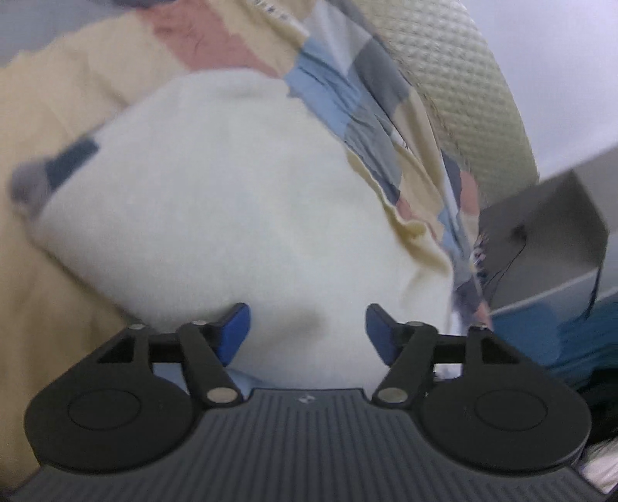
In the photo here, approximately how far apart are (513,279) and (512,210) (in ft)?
1.37

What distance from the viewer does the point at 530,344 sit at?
1.17m

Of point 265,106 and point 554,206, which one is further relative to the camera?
point 554,206

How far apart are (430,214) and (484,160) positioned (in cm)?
76.1

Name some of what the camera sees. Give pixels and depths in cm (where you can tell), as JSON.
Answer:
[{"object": "pale yellow bed sheet", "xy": [46, 97]}, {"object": "cream textured headboard", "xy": [463, 85], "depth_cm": 92.3}, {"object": "patchwork quilt", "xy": [347, 97], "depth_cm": 56.8}, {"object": "grey box", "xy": [540, 239], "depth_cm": 138.8}, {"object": "white fleece garment", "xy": [216, 201]}]

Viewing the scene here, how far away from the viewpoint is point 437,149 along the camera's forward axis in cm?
70.7

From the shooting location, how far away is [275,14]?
46.3cm

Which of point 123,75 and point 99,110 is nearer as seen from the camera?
point 99,110

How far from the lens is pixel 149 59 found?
241 mm

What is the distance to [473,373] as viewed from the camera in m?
0.06

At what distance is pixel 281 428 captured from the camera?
0.05 metres

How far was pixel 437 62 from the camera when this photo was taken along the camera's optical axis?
88.2cm

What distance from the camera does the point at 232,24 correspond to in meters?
0.40

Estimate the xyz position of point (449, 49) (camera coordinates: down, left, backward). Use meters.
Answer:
(-0.737, -0.540, -0.832)

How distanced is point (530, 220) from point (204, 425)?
6.459ft

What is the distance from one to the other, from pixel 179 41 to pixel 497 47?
1253 millimetres

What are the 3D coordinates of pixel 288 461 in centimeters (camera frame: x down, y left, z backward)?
(3.9, 0.4, -4.1)

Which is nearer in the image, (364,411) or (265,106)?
(364,411)
